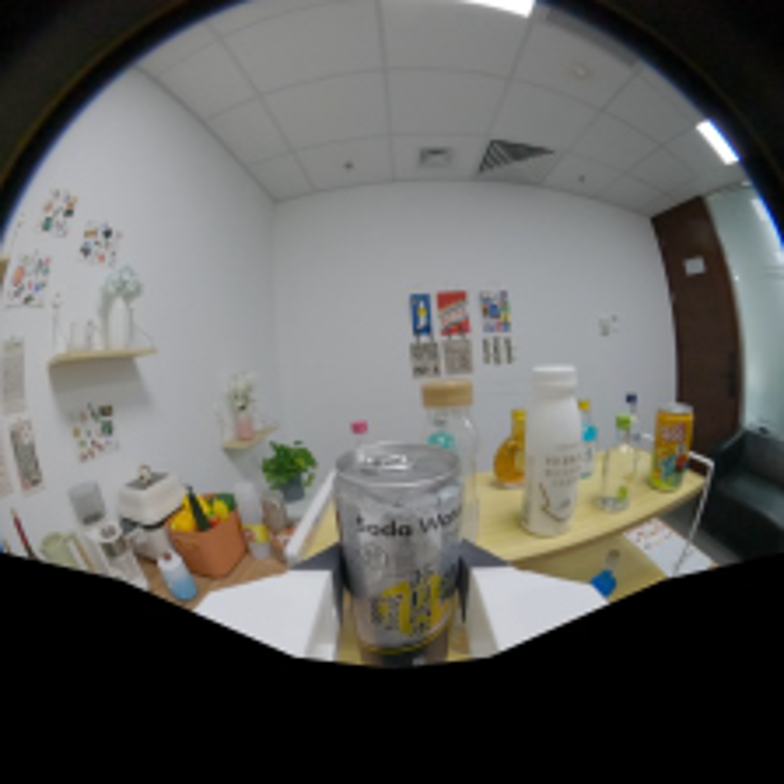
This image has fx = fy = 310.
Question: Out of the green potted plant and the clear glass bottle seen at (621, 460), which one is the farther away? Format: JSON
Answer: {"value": "green potted plant"}

